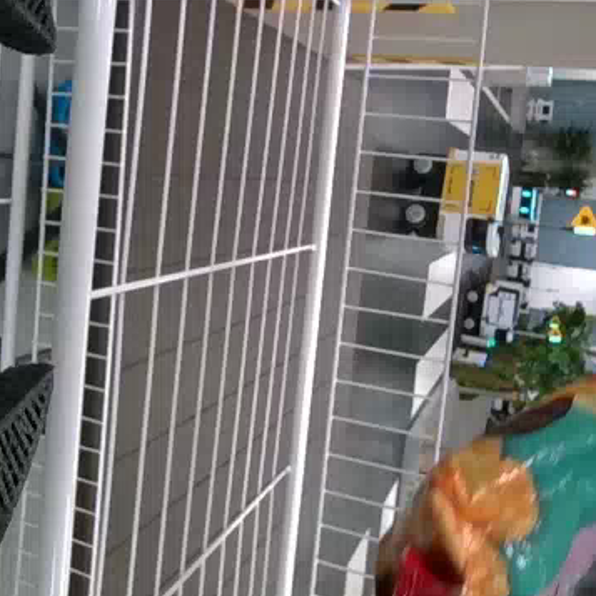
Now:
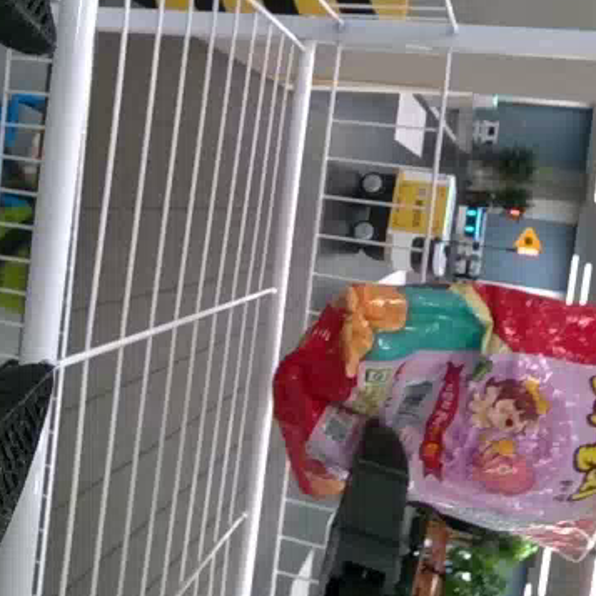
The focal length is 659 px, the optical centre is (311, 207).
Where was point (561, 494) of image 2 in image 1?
out of view
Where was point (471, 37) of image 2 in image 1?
out of view
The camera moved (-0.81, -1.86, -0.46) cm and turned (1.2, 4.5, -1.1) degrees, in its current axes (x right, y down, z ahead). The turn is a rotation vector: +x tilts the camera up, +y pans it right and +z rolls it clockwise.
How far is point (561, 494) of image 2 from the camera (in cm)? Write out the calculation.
In image 1: out of view, so can't triangulate
Depth ~ 32.6 cm
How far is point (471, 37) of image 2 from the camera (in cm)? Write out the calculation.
In image 1: out of view, so can't triangulate
Depth ~ 42.1 cm
